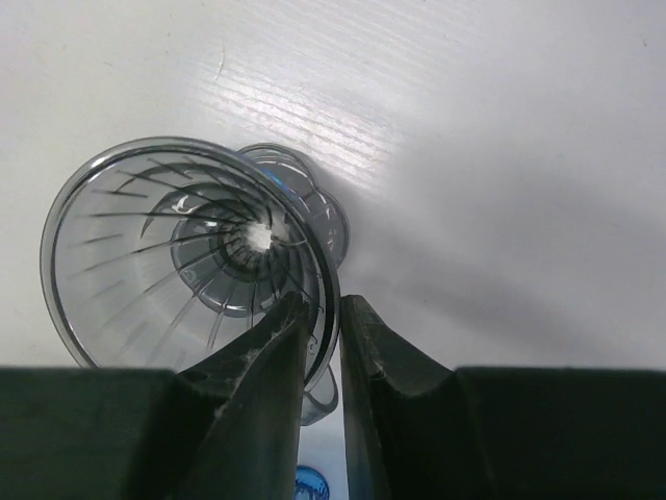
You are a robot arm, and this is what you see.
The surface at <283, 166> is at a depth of 8.1 in.
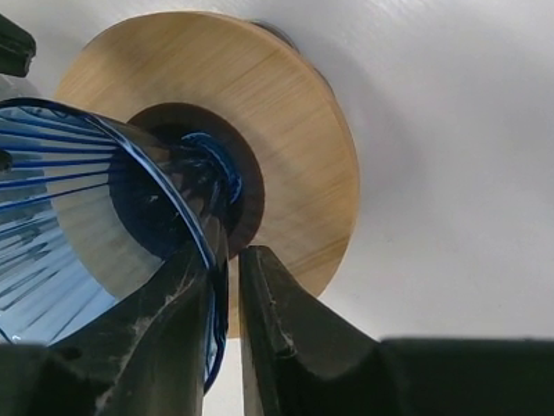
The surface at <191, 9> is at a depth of 10.3 in.
